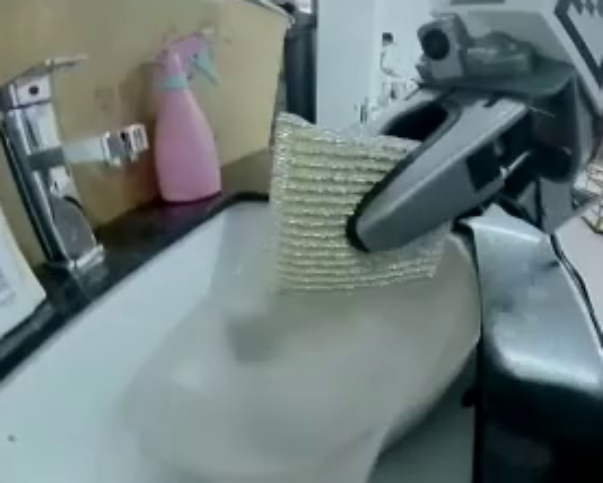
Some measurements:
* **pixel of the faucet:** (44, 158)
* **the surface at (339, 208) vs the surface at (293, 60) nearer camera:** surface at (339, 208)
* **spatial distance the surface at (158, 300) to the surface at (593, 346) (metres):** 0.38
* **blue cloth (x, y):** blue cloth not visible
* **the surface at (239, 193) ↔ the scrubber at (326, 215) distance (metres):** 0.32
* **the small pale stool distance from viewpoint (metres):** can't see any small pale stool
